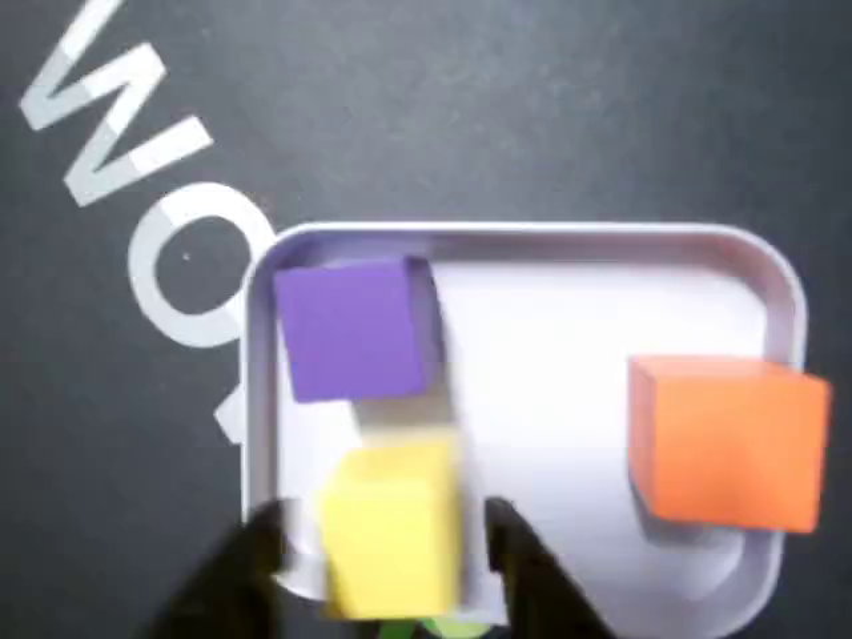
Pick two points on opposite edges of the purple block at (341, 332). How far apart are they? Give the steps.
Physical size ≈ 3.8 cm
Edges: (285, 339), (438, 321)
Apparent size = sqrt((438 - 285)^2 + (339 - 321)^2) = 154 px
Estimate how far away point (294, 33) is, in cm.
12.7
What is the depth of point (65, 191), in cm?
14.1
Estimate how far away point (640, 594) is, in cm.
12.3
